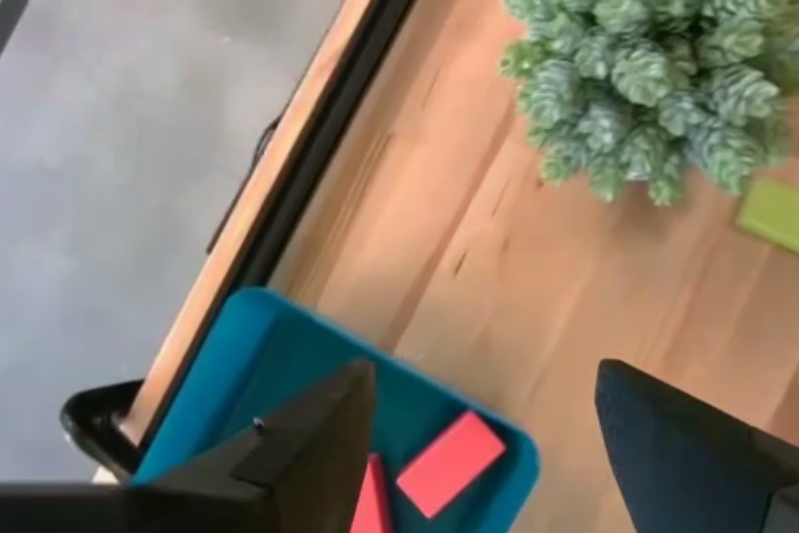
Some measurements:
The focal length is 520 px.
Should the gripper move up or down in the image if it needs to get away from the red block at (x=467, y=448)?
Answer: up
With respect to the picture, does the red block at (x=467, y=448) head down or up to reach the cube at (x=786, y=216)?
Answer: up
Which direction should the gripper move sideways to give the cube at (x=786, y=216) a wide berth?
Answer: left
Someone wants to drag the red block at (x=467, y=448) to the cube at (x=786, y=216). Do they drag it right or left in the picture?
Answer: right
After a forward step of 8.8 inches, would the gripper's fingertips sit short of the red block at (x=467, y=448)? Reply YES or NO.
Answer: NO
